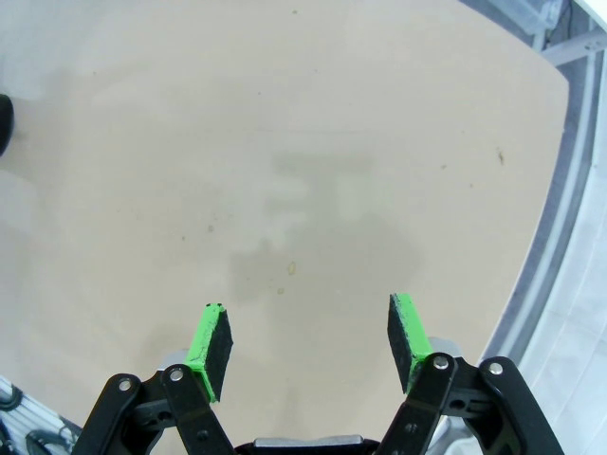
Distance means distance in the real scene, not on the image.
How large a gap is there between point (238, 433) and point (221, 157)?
0.285 metres

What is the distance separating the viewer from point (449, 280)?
31.6 cm

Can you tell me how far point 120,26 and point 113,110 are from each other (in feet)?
0.291

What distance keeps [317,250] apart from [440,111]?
174 mm

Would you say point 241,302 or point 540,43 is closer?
point 241,302

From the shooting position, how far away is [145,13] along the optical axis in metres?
0.256

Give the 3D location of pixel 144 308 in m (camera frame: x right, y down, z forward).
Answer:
(-0.151, 0.070, 0.296)

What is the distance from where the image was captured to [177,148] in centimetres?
27.8

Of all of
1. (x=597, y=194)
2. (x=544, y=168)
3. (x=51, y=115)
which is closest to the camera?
(x=51, y=115)

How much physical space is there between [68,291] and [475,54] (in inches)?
18.73

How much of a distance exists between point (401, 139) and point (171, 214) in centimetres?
21.5

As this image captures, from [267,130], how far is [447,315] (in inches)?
9.79

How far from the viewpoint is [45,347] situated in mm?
292

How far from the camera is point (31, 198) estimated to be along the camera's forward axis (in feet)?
0.886

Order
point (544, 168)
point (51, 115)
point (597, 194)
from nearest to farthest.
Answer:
point (51, 115)
point (544, 168)
point (597, 194)

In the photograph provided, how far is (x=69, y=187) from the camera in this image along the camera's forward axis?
0.273m

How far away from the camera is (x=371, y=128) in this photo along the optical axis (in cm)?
28.9

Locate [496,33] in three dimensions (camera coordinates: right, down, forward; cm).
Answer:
(20.4, -21.3, 28.0)

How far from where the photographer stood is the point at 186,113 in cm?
27.4

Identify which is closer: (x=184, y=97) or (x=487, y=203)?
(x=184, y=97)

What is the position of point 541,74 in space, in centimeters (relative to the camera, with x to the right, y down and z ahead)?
(26.6, -17.9, 28.9)

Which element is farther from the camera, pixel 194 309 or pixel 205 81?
pixel 194 309

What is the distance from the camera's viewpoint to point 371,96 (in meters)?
0.284
